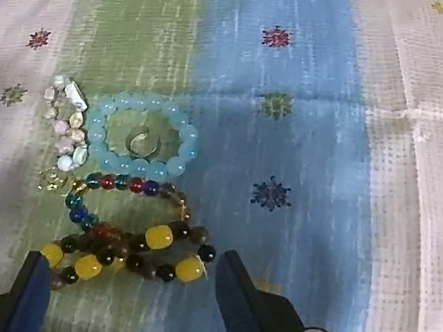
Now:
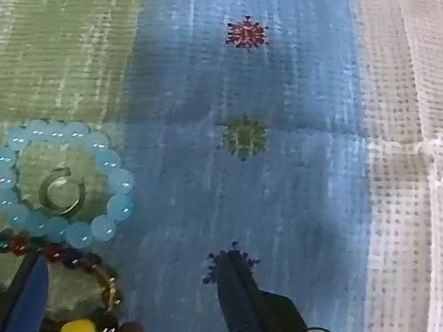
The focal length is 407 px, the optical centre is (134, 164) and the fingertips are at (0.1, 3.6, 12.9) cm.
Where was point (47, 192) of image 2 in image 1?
[130, 144]
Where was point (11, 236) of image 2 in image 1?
[100, 176]
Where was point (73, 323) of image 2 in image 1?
[155, 228]
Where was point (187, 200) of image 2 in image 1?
[237, 146]
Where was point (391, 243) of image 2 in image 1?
[387, 176]
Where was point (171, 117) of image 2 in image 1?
[224, 91]
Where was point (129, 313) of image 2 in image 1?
[196, 224]
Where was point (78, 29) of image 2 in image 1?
[151, 32]
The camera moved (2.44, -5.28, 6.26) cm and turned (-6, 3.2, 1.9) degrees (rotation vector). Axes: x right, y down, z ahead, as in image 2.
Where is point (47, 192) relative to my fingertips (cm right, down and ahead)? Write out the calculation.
In image 1: (130, 144)
Lens distortion: small
Corrected for the turn = (130, 144) rotated by (6, -3.2, -1.9) degrees = (106, 101)
Disparity in y = 101 − 192 = -91 px
Pixels from centre = 101 − 164 = -63 px
Depth = (focal length × move down − pixels from centre × move ahead) ÷ disparity = (407 × (-5.28) − (-63) × 6.26) ÷ (-91) = (-2148.96 − (-394.38)) ÷ (-91) = -1754.58 ÷ (-91) = 19.3 cm
Right of the camera = (x − centre x) × depth ÷ focal length = (47 − 134) × 19.3 ÷ 407 = -4.1 cm
Down from the camera = (y − centre y) × depth ÷ focal length = (192 − 164) × 19.3 ÷ 407 = 1.3 cm
From the fingertips = (right, down, depth) − fingertips = (-4.1, 1.3, 19.3) − (0.1, 3.6, 12.9) = (-4.2, -2.3, 6.4) cm
Between the fingers? no
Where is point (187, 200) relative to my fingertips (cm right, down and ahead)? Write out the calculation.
In image 1: (237, 146)
Lens distortion: small
Corrected for the turn = (237, 146) rotated by (6, -3.2, -1.9) degrees = (213, 100)
Disparity in y = 100 − 200 = -100 px
Pixels from centre = 100 − 164 = -64 px
Depth = (focal length × move down − pixels from centre × move ahead) ÷ disparity = (407 × (-5.28) − (-64) × 6.26) ÷ (-100) = (-2148.96 − (-400.64)) ÷ (-100) = -1748.32 ÷ (-100) = 17.5 cm
Right of the camera = (x − centre x) × depth ÷ focal length = (187 − 134) × 17.5 ÷ 407 = 2.3 cm
Down from the camera = (y − centre y) × depth ÷ focal length = (200 − 164) × 17.5 ÷ 407 = 1.5 cm
From the fingertips = (right, down, depth) − fingertips = (2.3, 1.5, 17.5) − (0.1, 3.6, 12.9) = (2.2, -2.1, 4.6) cm
Between the fingers? no
